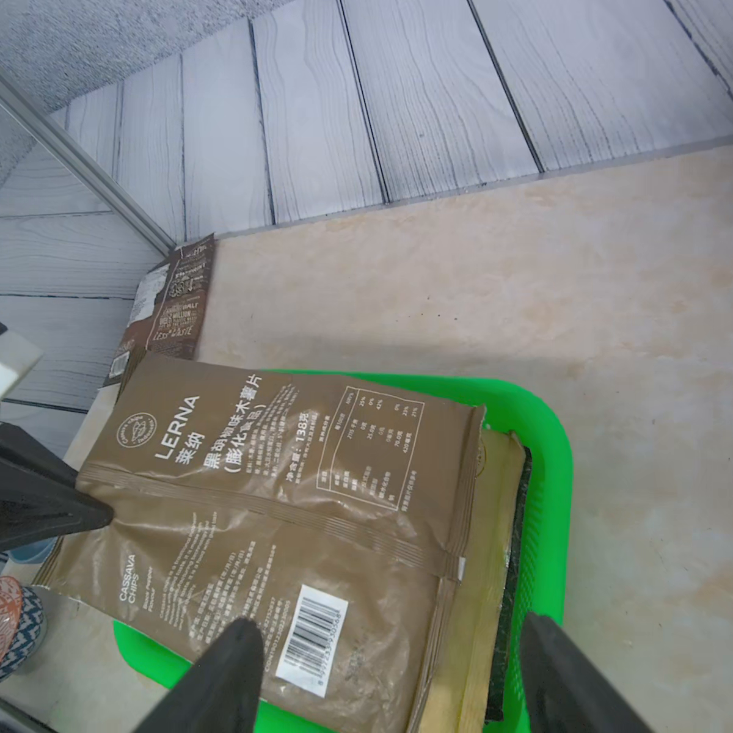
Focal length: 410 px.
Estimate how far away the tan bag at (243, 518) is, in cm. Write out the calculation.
Actual size ≈ 25.6 cm
Opposite edges: (82, 470), (457, 583)
Size in pixels = sqrt((457 - 82)^2 + (583 - 470)^2) = 392 px
Distance = focal length * actual size / size in pixels = 410 * 25.6 / 392 = 26.8 cm
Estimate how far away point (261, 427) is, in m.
0.272
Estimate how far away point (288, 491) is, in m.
0.249
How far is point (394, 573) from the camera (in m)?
0.232
